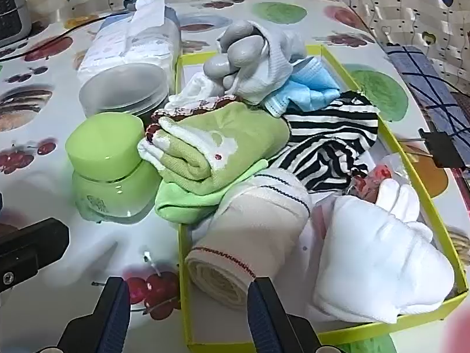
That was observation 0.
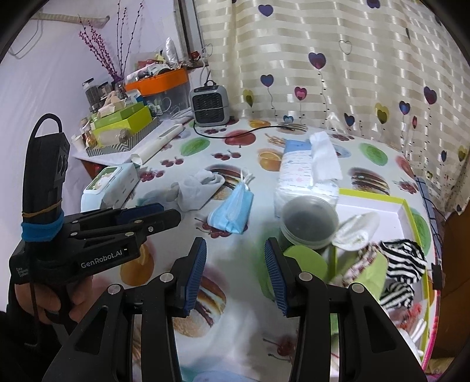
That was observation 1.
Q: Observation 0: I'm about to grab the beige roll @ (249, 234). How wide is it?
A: 4.5 cm
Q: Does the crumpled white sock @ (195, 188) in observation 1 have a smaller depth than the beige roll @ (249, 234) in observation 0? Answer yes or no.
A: no
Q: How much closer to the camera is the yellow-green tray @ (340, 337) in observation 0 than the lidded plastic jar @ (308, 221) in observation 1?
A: 3.8 cm
